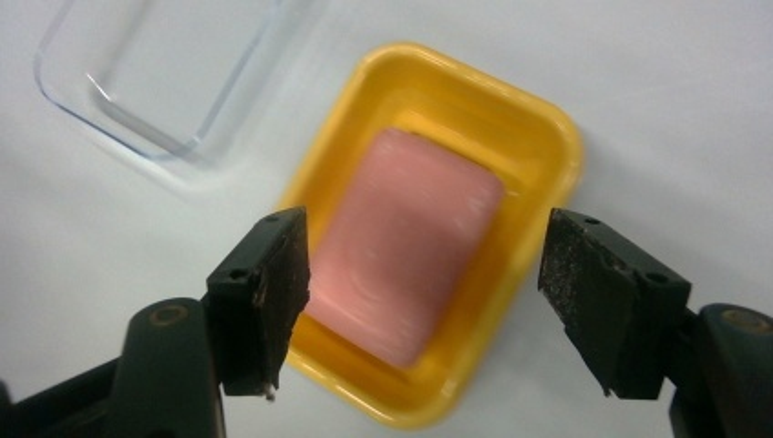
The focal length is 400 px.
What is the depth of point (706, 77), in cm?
17.0
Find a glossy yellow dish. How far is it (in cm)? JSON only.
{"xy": [414, 92], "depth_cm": 16.7}
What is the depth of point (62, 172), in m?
0.208
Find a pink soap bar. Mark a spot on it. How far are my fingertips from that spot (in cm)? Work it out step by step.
Where the fingertips would meet: at (417, 241), depth ≈ 11.2 cm
Pink soap bar: at (422, 196), depth ≈ 14.0 cm
Forward = object depth - fingertip depth = 14.0 - 11.2 = 2.8 cm
Right of the fingertips ≈ 0.4 cm
Down from the fingertips ≈ -1.4 cm
Distance = √(forward² + right² + down²) = √(2.8² + 0.4² + (-1.4)²) = 3.2 cm
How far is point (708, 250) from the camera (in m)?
0.163
